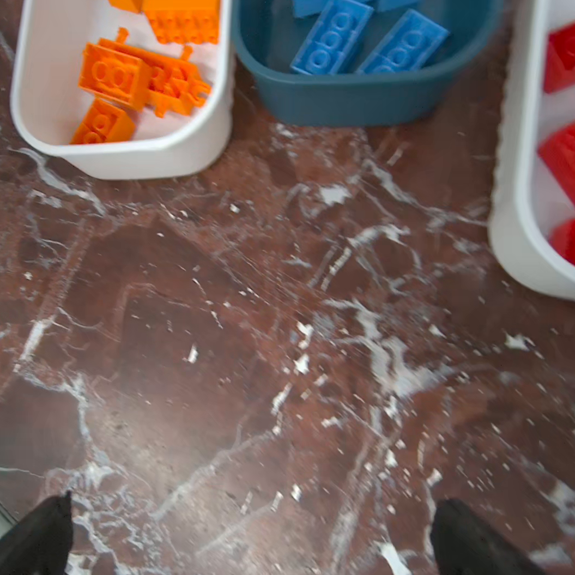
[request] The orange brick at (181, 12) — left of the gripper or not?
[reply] Yes
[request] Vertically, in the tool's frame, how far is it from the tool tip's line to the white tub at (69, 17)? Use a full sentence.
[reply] Seen from the wrist camera, the white tub at (69, 17) sits off the gripper axis vertically, at 0.15m up.
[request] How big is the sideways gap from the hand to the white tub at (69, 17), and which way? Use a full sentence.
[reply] The left/right gap between the gripper fingers and the white tub at (69, 17) measures 0.15m left.
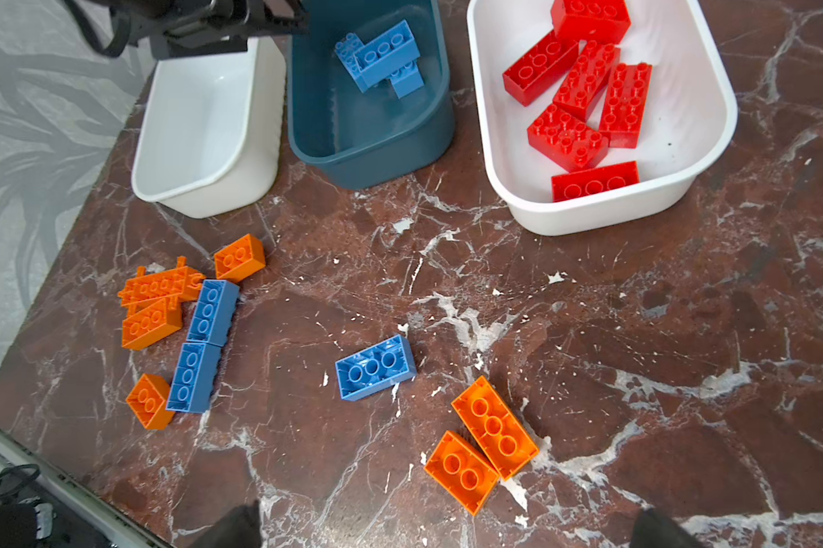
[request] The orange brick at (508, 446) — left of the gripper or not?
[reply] No
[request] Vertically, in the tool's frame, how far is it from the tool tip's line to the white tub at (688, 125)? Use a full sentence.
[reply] Seen from the wrist camera, the white tub at (688, 125) sits off the gripper axis vertically, at 0.07m up.
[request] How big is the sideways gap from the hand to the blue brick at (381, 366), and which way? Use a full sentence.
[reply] The left/right gap between the gripper fingers and the blue brick at (381, 366) measures 0.05m left.
